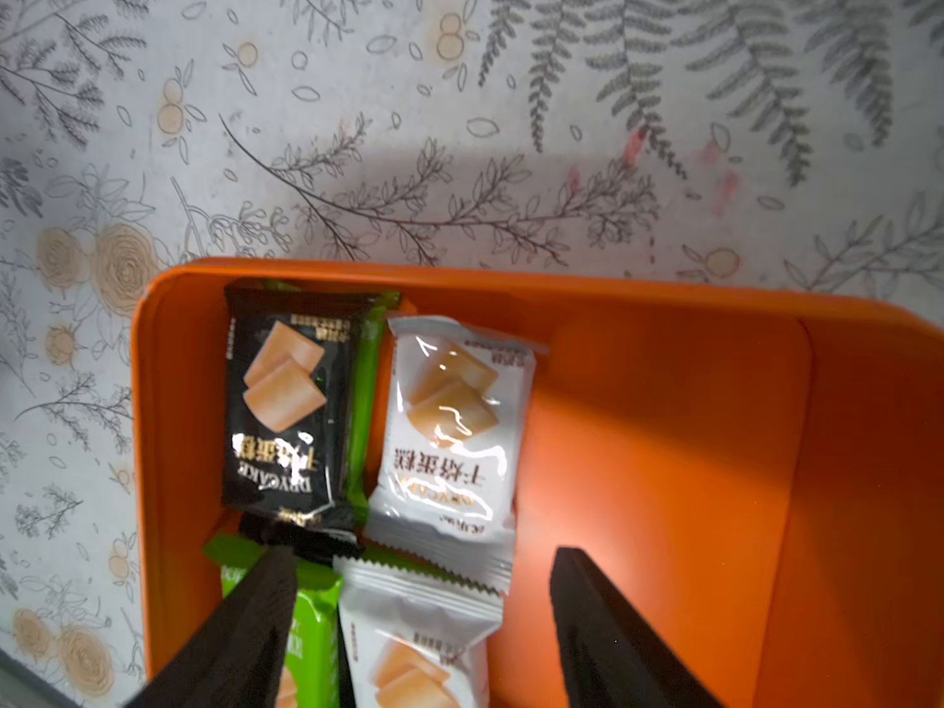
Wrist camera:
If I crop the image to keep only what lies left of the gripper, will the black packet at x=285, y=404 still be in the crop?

yes

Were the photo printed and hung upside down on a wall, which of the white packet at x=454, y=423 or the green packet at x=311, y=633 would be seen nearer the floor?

the white packet

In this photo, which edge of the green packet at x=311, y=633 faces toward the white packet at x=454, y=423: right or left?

right

